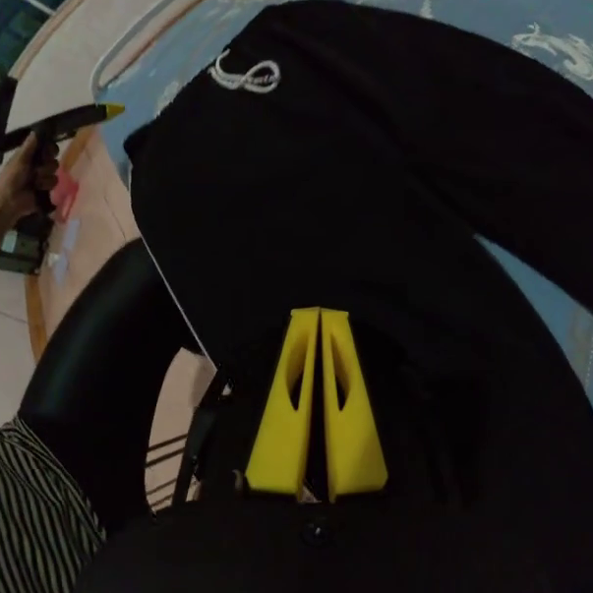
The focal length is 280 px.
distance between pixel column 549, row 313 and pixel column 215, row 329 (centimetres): 33.9
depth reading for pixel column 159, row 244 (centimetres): 35.9
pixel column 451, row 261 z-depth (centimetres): 22.5
